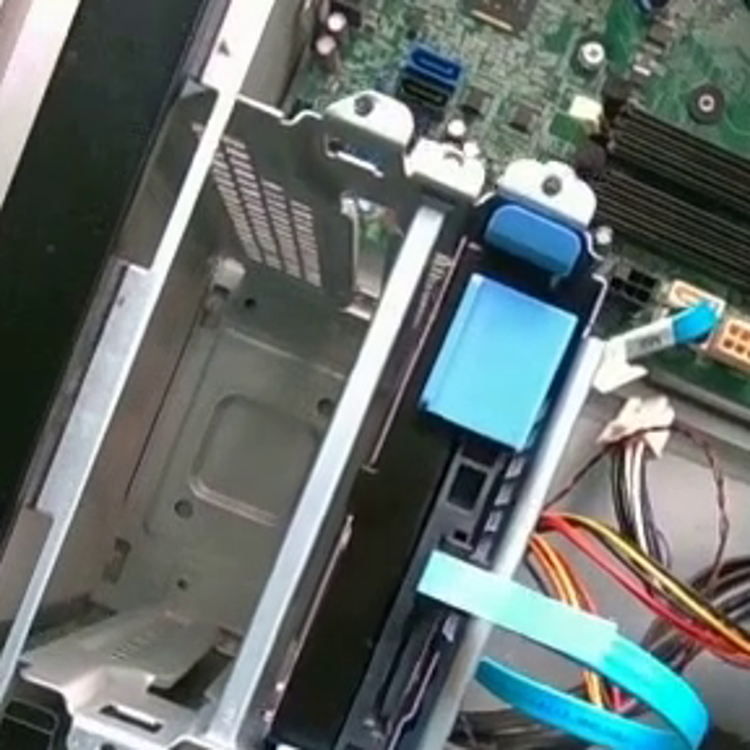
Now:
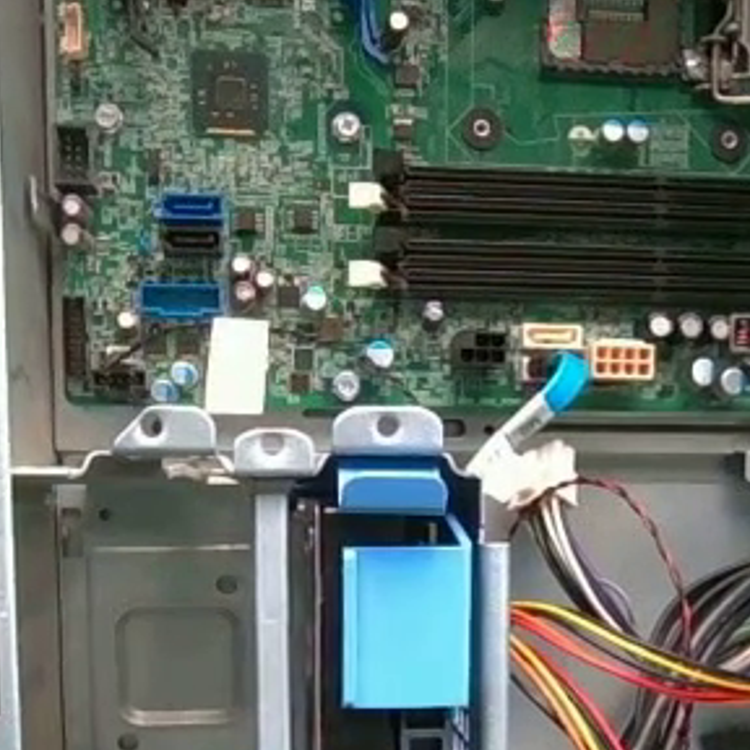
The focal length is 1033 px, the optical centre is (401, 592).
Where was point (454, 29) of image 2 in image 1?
[716, 11]
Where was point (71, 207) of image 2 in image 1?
[335, 23]
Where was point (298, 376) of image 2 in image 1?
hidden
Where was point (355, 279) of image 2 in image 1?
hidden
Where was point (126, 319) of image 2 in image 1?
hidden
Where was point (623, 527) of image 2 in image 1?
[691, 503]
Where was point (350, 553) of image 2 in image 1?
[477, 279]
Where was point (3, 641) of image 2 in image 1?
[178, 215]
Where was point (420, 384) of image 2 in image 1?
hidden
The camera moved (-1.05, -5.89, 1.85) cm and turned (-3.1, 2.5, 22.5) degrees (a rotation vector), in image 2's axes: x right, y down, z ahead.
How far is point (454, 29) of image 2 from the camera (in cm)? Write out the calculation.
In image 1: (716, 11)
Lens distortion: small
Corrected for the turn = (716, 11) rotated by (3.1, -2.5, -22.5) degrees = (416, -130)
Parallax in y = -130 - 29 = -159 px
Pixels from centre = -130 - 592 = -722 px
Depth = (focal length × move down - pixels from centre × move ahead) / parallax = (1033 × (-5.89) - (-722) × 1.85) / (-159) = (-6084.37 - (-1335.7)) / (-159) = -4748.67 / (-159) = 29.9 cm
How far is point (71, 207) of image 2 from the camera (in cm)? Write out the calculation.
In image 1: (335, 23)
Lens distortion: small
Corrected for the turn = (335, 23) rotated by (3.1, -2.5, -22.5) degrees = (55, 25)
Parallax in y = 25 - 207 = -182 px
Pixels from centre = 25 - 592 = -567 px
Depth = (focal length × move down - pixels from centre × move ahead) / parallax = (1033 × (-5.89) - (-567) × 1.85) / (-182) = (-6084.37 - (-1048.95)) / (-182) = -5035.42 / (-182) = 27.7 cm
